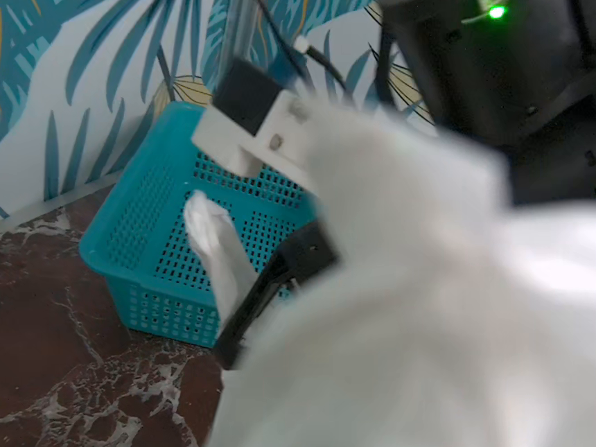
Quick one: depth of the point at (37,248)?
Estimated at 537 mm.
What is the distance between the camera and the point at (195,337)?
Maybe 479 mm.
Figure out whether the point at (188,435) or the point at (466,69) is nearer the camera.
It looks like the point at (466,69) is nearer.
Ranking the point at (580,161) and the point at (179,110) by distance from the camera, which comes out farther?
The point at (179,110) is the farther one.
What's the camera depth reading for the point at (138,203)?
The camera is 532 mm from the point at (138,203).
How much distance lies between the point at (37,248) and the point at (138,203), point to point?
About 128 mm, straight-line.
